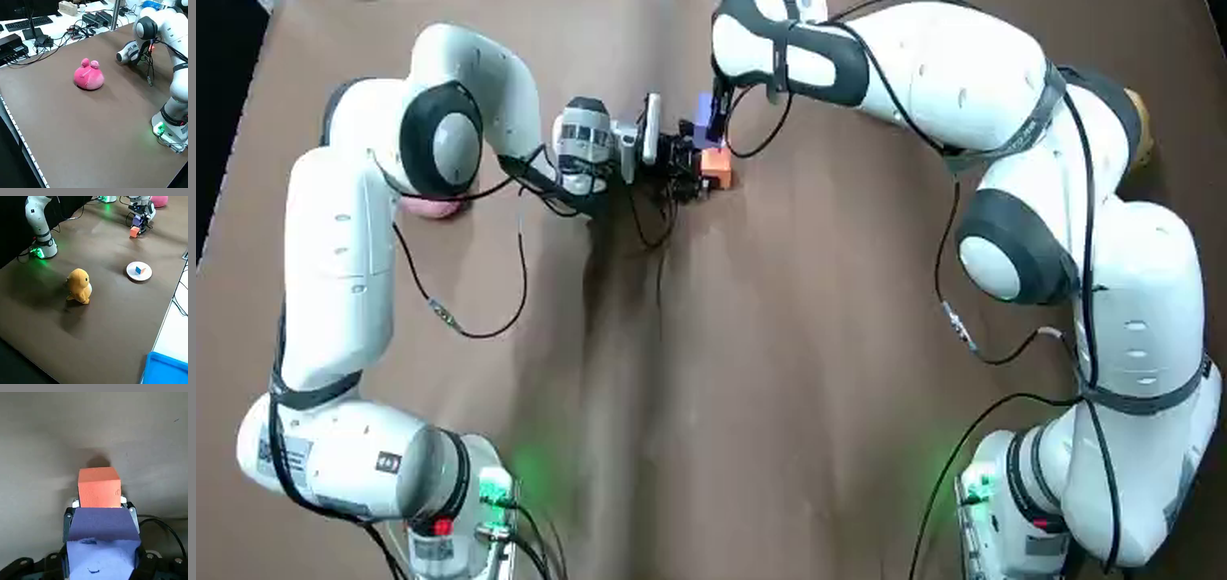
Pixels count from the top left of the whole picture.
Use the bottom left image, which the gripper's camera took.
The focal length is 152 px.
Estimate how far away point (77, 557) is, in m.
0.119
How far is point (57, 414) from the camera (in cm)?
23.8
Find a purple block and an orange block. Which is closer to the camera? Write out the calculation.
Purple block: at (101, 540), depth ≈ 11.8 cm
Orange block: at (98, 488), depth ≈ 19.6 cm
Compare the depths: 11.8 < 19.6
Answer: purple block
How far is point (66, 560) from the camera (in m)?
0.119
